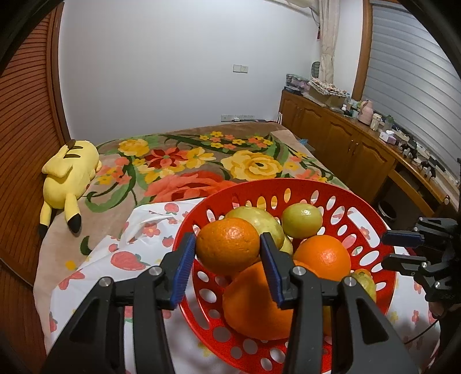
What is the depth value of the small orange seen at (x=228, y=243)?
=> Roughly 10.0 cm.
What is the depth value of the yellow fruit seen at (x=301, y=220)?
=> Roughly 19.9 cm.
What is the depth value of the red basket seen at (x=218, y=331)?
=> Roughly 10.4 cm.
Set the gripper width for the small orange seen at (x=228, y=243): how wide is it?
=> Roughly 4.1 cm.
